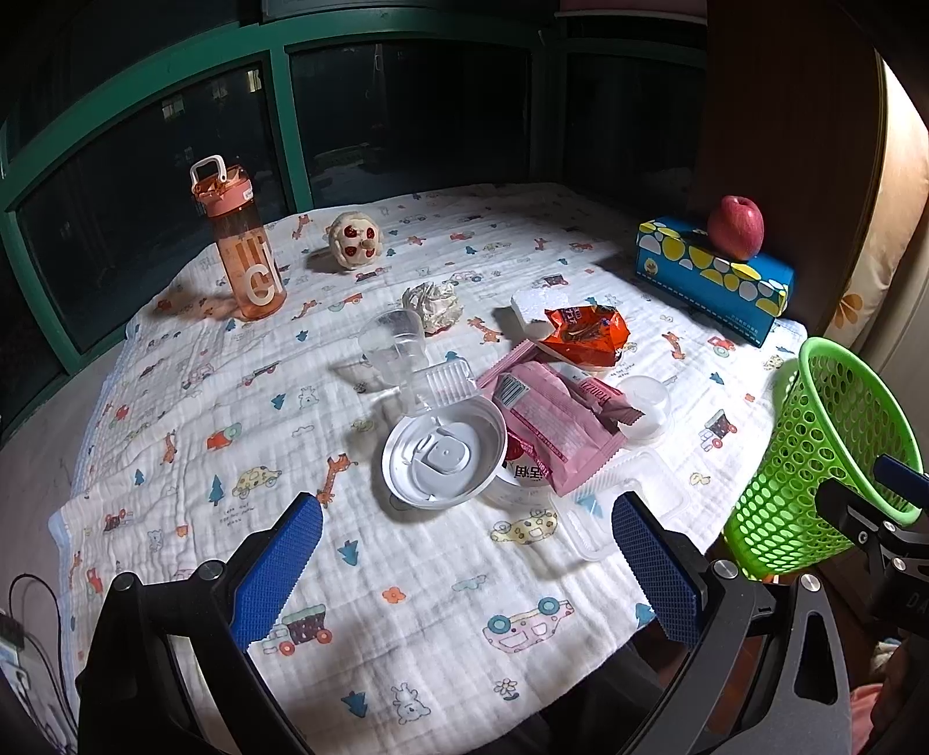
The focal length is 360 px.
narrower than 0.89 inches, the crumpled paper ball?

No

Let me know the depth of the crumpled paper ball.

Around 13.9 inches

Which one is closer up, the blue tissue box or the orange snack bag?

The orange snack bag

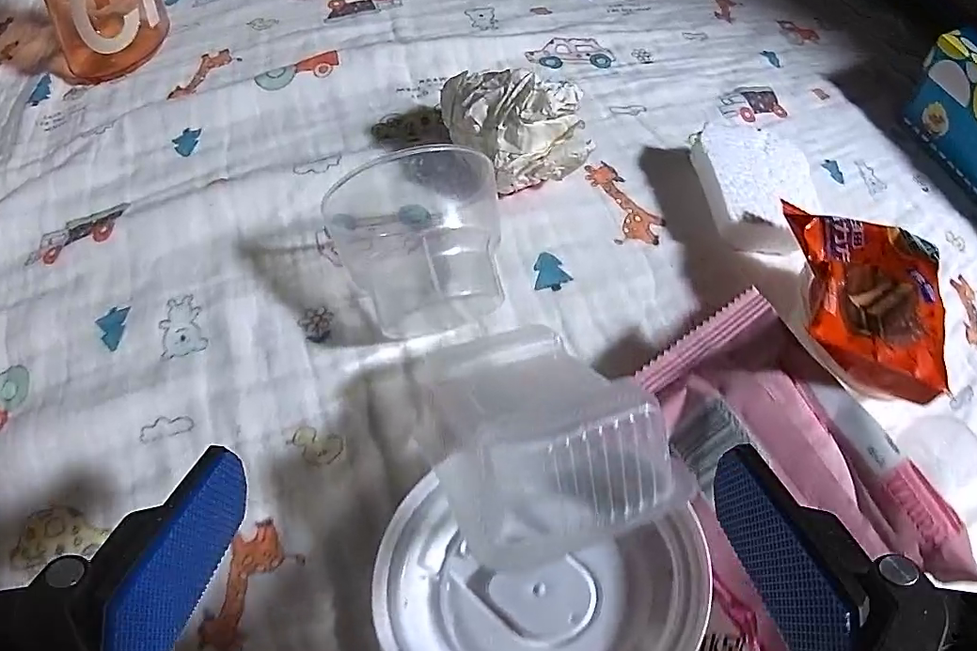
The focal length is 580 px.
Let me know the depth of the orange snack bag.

Around 6.7 inches

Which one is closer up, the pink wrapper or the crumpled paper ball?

The pink wrapper

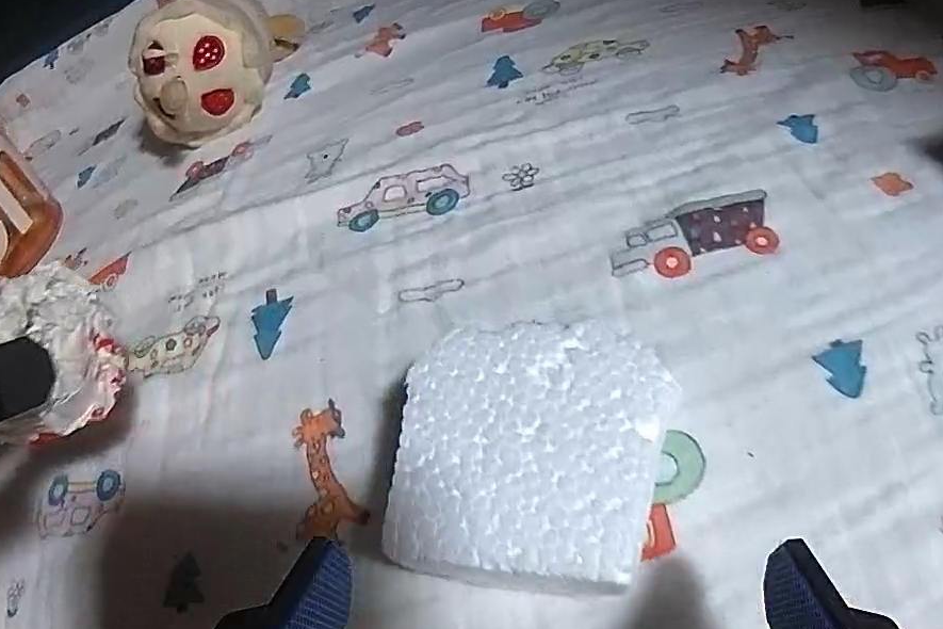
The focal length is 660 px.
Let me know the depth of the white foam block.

Around 5.7 inches

